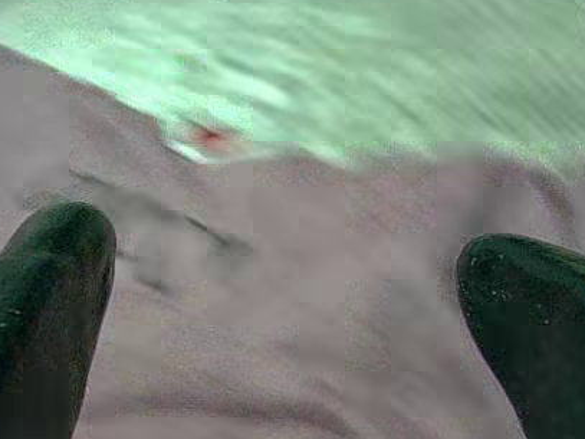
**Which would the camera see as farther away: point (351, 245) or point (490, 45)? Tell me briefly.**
I think point (490, 45).

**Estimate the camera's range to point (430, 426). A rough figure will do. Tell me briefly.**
It's about 18 centimeters away.

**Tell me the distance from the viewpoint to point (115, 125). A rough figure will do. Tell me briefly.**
It's 37 centimeters away.

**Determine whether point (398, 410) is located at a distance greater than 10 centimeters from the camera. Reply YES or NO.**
YES

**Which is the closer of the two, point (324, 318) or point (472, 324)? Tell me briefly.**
Point (472, 324) is the nearer one.

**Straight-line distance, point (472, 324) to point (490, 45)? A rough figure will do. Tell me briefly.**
Straight line: 30 centimeters.

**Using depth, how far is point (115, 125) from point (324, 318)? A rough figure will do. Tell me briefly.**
Roughly 22 centimeters in a straight line.

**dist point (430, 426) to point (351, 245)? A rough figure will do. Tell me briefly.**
Roughly 9 centimeters in a straight line.

